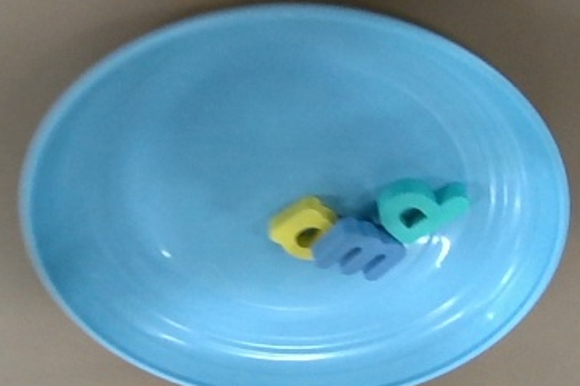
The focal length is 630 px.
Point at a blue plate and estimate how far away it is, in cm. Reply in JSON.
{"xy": [145, 147], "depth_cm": 22.4}
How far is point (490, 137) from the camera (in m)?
0.213
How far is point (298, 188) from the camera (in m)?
0.238
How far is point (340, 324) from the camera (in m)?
0.280
